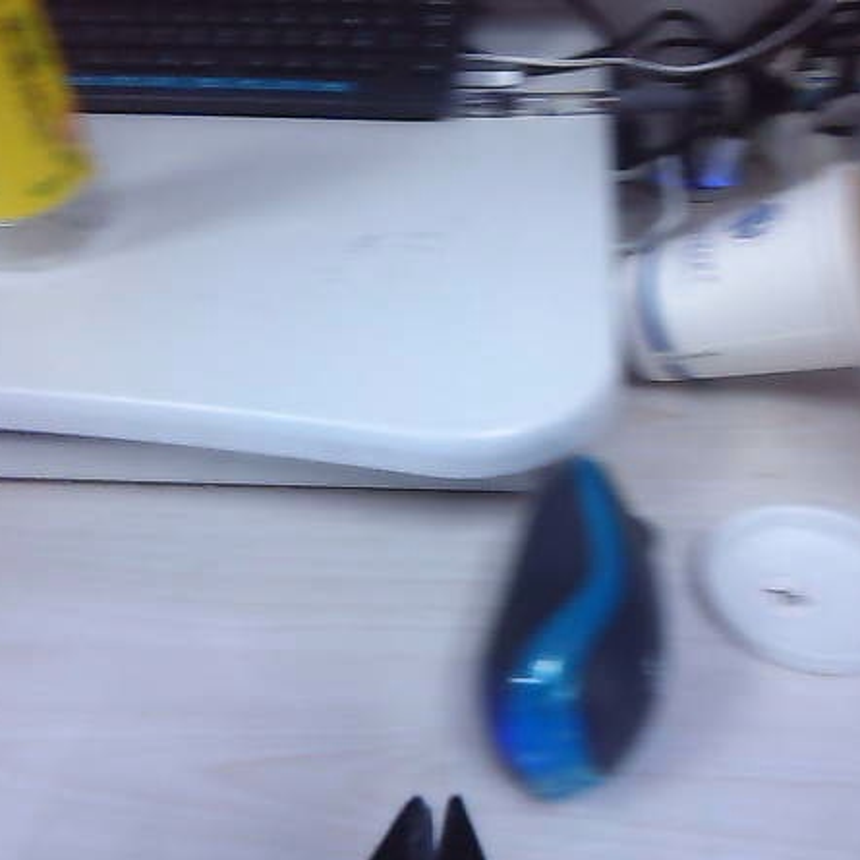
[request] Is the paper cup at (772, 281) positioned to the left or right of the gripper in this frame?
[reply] right
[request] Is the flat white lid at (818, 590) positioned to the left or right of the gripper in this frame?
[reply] right
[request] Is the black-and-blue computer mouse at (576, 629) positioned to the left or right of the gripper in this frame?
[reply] right
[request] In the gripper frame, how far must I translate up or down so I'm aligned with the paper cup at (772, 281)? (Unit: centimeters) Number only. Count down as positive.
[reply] 2.6
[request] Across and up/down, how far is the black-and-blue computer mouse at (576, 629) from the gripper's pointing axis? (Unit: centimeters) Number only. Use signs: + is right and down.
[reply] 2.0, 6.2
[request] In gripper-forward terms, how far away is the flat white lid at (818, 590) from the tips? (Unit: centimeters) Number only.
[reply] 15.9
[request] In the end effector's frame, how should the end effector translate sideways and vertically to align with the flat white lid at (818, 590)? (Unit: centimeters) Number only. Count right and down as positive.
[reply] 10.0, 10.1
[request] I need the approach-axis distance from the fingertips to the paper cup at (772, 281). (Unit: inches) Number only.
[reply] 9.3
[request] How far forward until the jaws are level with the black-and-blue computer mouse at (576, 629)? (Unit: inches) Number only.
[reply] 3.8
